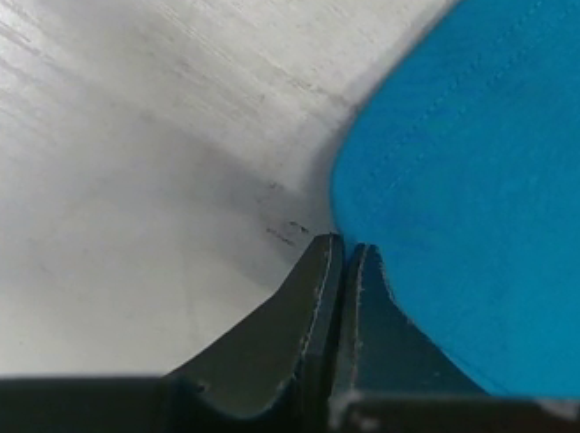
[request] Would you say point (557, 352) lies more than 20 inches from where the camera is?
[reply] No
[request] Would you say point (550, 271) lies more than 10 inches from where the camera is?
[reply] No
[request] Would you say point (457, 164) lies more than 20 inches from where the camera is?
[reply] No
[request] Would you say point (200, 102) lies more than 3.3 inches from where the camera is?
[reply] Yes
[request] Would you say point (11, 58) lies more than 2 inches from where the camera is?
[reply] Yes
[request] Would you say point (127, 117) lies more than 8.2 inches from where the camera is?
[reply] No
